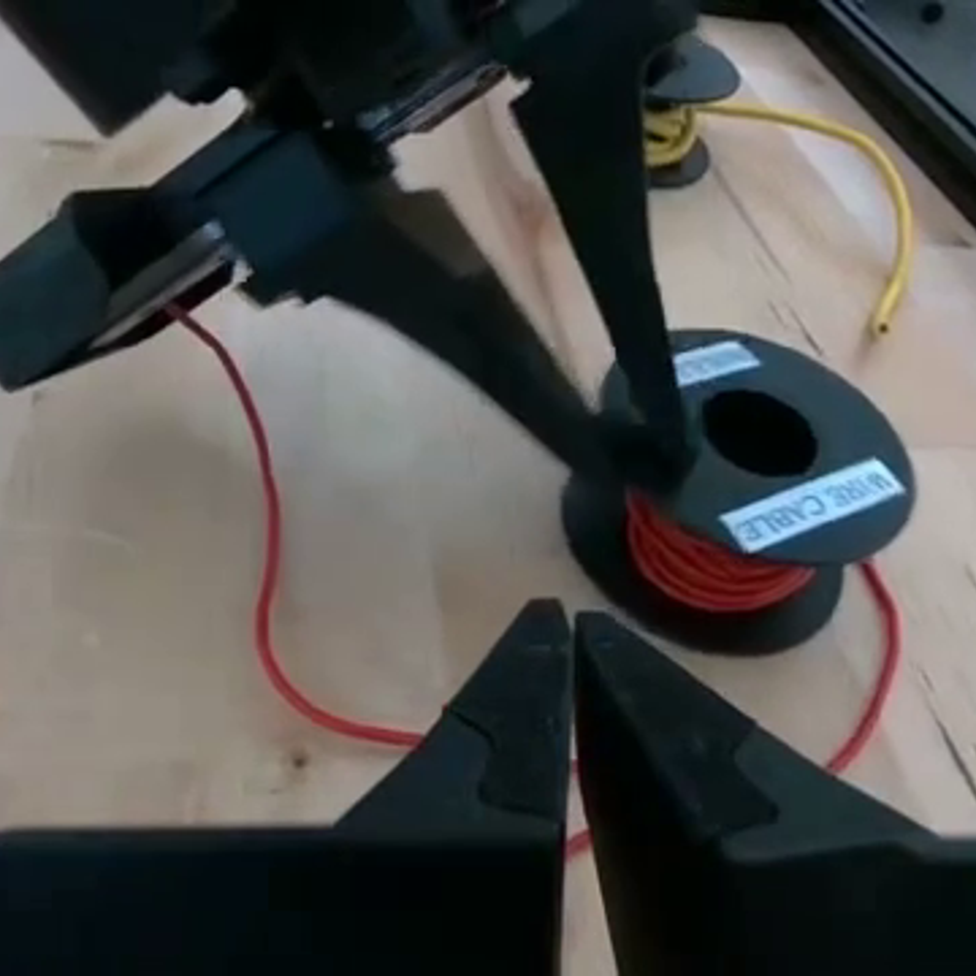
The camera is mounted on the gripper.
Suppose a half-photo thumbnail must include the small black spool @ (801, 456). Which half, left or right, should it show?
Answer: right
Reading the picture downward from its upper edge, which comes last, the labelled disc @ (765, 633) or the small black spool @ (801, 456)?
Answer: the labelled disc
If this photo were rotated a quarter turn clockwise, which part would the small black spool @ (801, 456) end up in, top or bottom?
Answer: bottom
